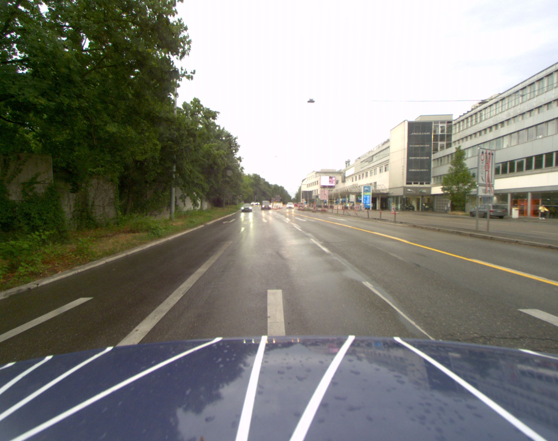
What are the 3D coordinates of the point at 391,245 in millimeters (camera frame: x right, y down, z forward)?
(4074, 898, 9768)

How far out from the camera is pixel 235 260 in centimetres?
768

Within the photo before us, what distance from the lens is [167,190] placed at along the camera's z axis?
1909 cm

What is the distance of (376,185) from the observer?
209 feet

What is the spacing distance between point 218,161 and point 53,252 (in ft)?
72.0

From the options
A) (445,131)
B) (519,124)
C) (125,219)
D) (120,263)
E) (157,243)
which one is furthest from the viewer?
(445,131)

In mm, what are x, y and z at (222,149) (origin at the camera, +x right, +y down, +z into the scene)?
(-7814, -9784, 34590)

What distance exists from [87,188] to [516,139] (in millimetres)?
47978

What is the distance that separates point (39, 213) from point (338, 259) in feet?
31.4

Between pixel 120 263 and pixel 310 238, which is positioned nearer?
pixel 120 263

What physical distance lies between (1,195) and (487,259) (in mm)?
14380

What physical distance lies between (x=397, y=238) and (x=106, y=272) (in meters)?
10.8

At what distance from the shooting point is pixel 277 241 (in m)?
11.0

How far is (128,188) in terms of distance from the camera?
1566cm

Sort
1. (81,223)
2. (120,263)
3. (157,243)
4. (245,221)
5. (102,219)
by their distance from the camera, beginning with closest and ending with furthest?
(120,263) → (157,243) → (81,223) → (102,219) → (245,221)

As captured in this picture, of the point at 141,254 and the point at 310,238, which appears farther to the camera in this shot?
the point at 310,238

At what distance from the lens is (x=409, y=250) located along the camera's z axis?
29.1 feet

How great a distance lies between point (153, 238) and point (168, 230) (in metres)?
2.66

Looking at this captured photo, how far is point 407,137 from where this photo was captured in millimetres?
54462

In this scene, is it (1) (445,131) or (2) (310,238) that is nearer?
(2) (310,238)

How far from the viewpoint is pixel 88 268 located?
684 cm

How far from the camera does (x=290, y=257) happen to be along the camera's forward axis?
796cm

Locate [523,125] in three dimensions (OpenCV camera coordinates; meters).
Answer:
(29.35, -11.50, 32.26)
